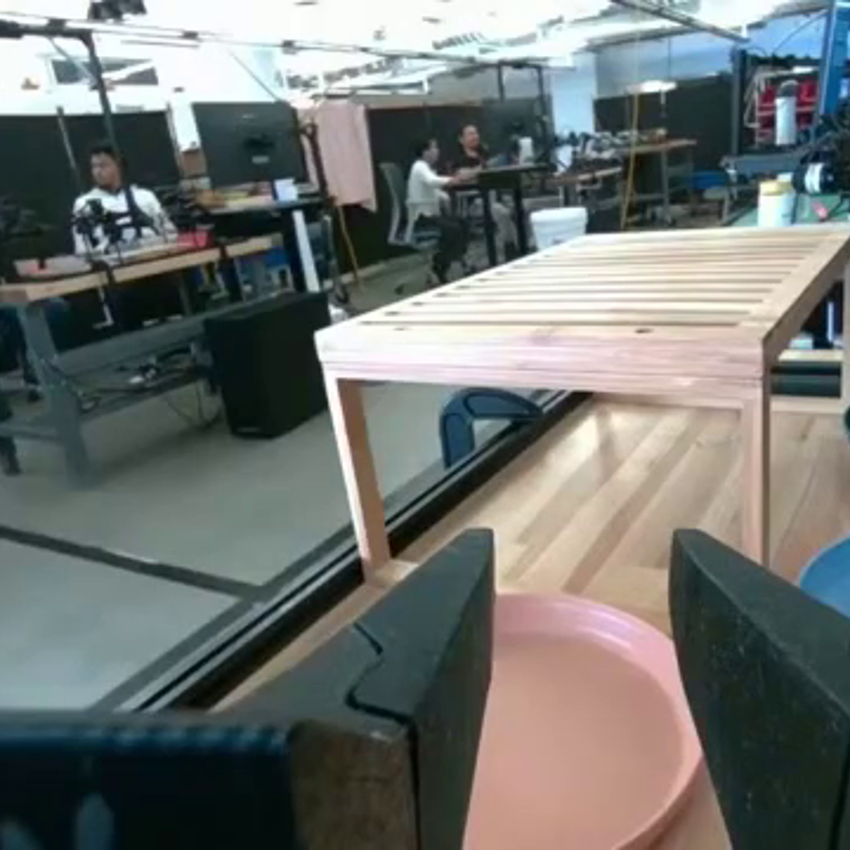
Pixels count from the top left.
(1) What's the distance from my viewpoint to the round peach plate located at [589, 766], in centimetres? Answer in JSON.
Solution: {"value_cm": 33}
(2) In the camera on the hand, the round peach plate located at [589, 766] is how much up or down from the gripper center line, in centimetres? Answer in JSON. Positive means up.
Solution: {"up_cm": -20}
